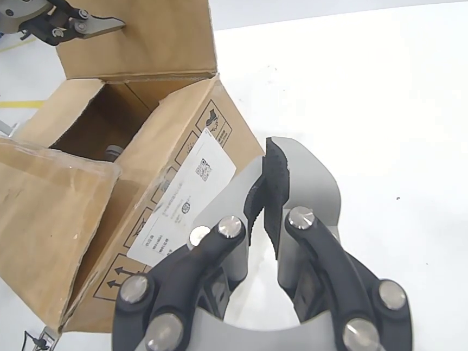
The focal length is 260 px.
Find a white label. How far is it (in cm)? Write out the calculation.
Position in the image: (207, 168)
Edges: (144, 264), (222, 148)
Apparent size = √((222 − 144)² + (264 − 148)²) = 140 px
Real size ≈ 13.9 cm
Distance = focal length × real size / apparent size = 260 × 13.9 / 140 = 25.8 cm
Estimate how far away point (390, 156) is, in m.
0.320
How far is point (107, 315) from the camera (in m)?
0.213
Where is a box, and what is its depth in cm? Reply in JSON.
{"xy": [55, 216], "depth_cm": 21.6}
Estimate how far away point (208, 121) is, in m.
0.274
